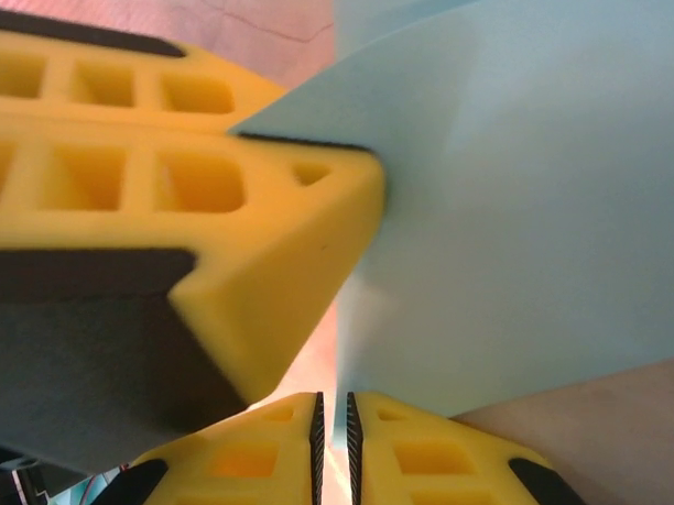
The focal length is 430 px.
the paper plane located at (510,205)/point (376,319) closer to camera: the paper plane located at (510,205)
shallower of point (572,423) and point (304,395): point (572,423)
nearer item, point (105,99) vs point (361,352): point (105,99)
